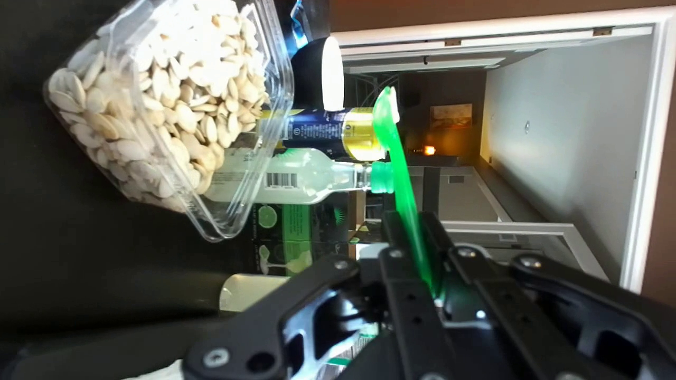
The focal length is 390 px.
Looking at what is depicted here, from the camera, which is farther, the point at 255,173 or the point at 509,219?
the point at 509,219

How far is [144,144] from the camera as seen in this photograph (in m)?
0.21

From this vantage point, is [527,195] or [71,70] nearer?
[71,70]

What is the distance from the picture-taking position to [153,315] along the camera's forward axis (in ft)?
0.93

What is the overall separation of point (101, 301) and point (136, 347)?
0.05m

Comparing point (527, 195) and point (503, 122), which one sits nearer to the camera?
point (527, 195)

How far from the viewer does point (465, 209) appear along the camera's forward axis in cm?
528.1

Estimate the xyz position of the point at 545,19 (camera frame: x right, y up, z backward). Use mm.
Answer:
(965, 816, -1829)

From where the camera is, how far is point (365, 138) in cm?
40.1

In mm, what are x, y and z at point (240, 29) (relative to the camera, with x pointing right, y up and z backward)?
(-76, 123, -293)

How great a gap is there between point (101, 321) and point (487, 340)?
0.23 meters

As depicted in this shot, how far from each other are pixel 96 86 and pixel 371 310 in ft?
0.57

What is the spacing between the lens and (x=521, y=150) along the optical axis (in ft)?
15.81

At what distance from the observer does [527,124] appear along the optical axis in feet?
15.29

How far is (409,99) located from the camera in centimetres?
659.1

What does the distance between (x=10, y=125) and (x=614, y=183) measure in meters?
3.38

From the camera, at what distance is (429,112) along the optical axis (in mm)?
6649
